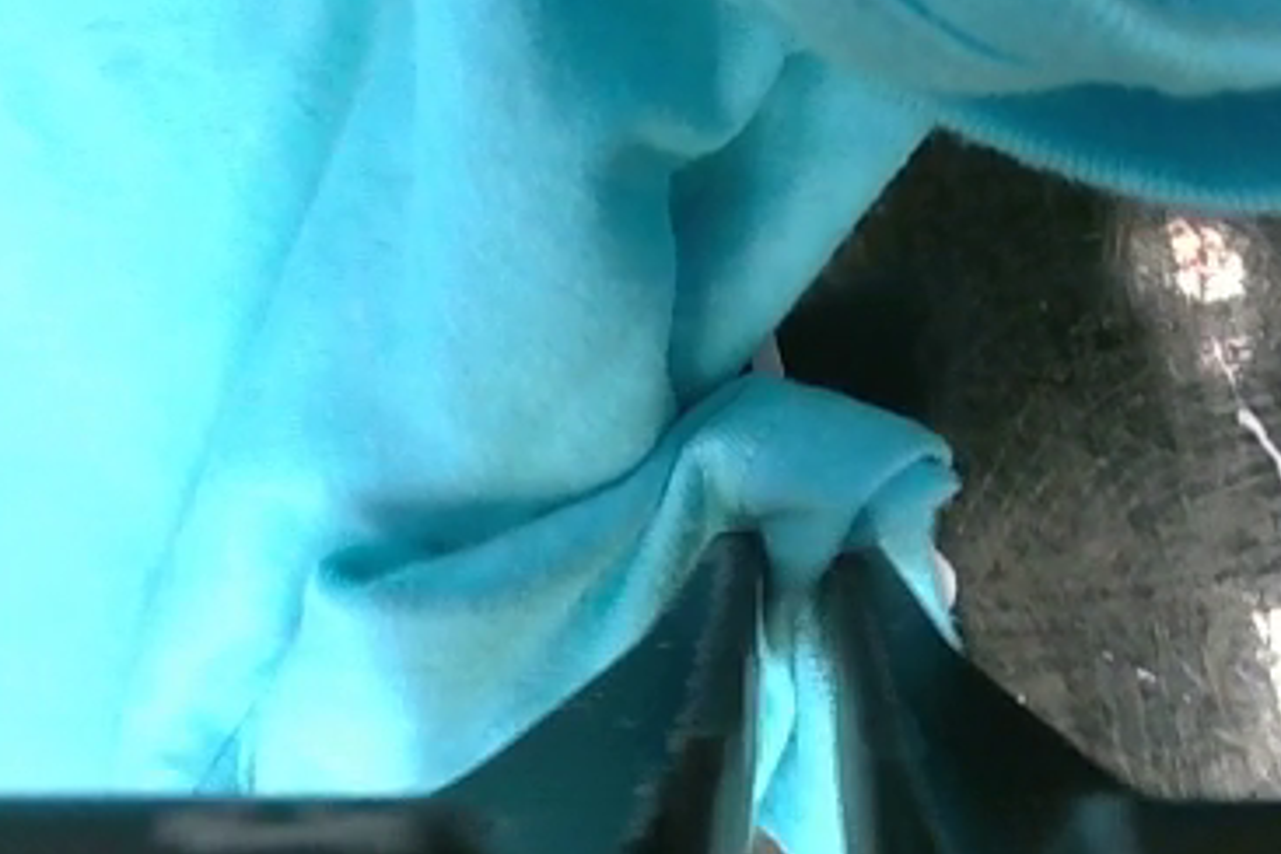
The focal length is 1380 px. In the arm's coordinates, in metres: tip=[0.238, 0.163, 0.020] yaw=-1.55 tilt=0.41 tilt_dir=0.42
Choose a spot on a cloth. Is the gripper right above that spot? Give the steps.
Cloth: at (309, 19)
Going straight down, the gripper lands at: (792, 571)
Error right in the picture ≈ -0.050 m
Error up in the picture ≈ 0.057 m
Picture right, in the arm's axes = (cos(yaw), sin(yaw)) = (cos(-1.55), sin(-1.55)) = (0.021, -1.000)
Picture up, in the arm's axes = (-sin(yaw), cos(yaw)) = (1.000, 0.021)
Move = error right · picture right + error up · picture up = -0.050 · (0.021, -1.000) + 0.057 · (1.000, 0.021) = (0.056, 0.051) m
New position = tip + move = (0.238, 0.163) + (0.056, 0.051) = (0.294, 0.214) m
Distance to move = √(0.056² + 0.051²) = 0.076 m
Lined up (within 0.02 m)? 0.076 ≥ 0.02, so no
